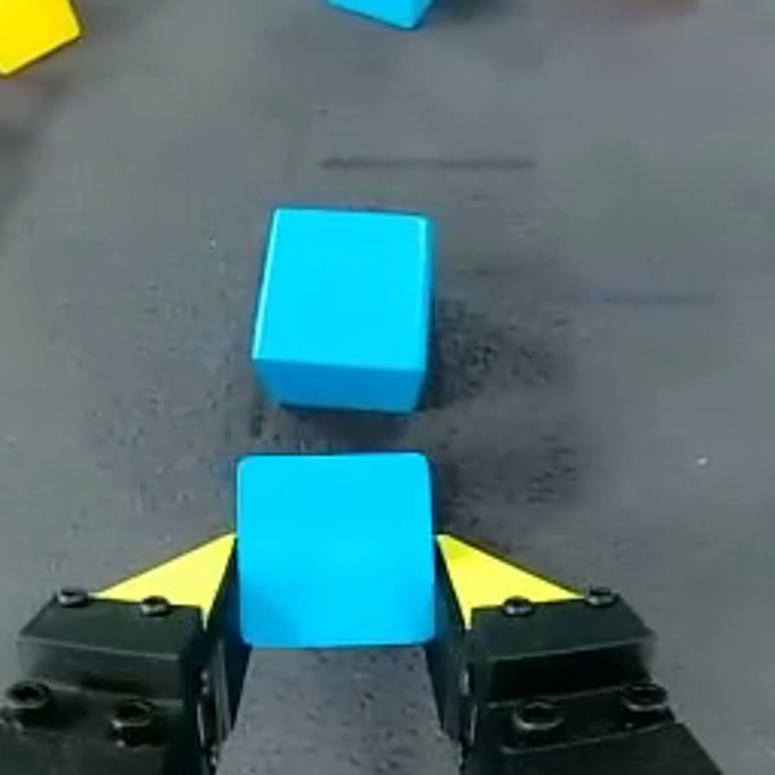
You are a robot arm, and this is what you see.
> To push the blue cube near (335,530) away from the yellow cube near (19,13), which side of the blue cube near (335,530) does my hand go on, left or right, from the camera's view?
Left.
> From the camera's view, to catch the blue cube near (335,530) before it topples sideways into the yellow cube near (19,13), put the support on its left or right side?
Left.
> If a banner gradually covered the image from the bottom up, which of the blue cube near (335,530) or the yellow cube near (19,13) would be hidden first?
The blue cube.
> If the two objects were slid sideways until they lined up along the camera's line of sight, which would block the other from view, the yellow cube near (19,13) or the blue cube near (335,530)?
The blue cube.
